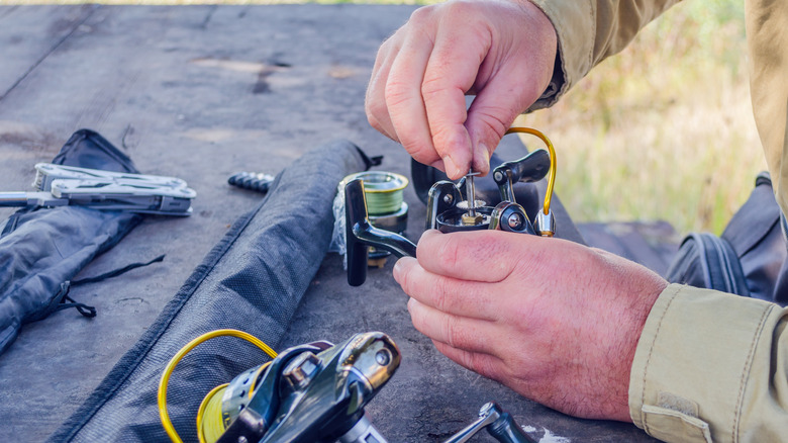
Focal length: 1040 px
Question: Hey, how wide's the reel spool seen at (383, 206)?
Answer: about 2.2 inches

Question: which one is more distant the reel spool seen at (383, 206) or the metal pin
Answer: the reel spool

Question: The metal pin seen at (470, 192) from the fishing reel seen at (454, 208), distance?
Answer: about 0.6 inches

